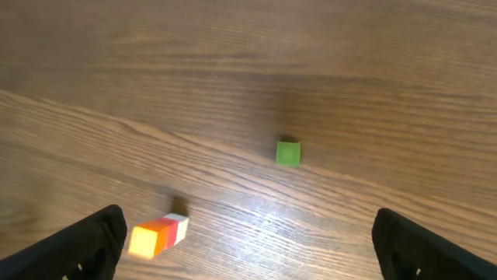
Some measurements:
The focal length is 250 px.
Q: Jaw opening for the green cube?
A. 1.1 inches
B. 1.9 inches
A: A
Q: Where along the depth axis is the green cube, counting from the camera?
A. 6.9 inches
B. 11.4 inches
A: B
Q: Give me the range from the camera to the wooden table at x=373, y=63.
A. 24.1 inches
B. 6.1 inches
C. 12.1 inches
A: C
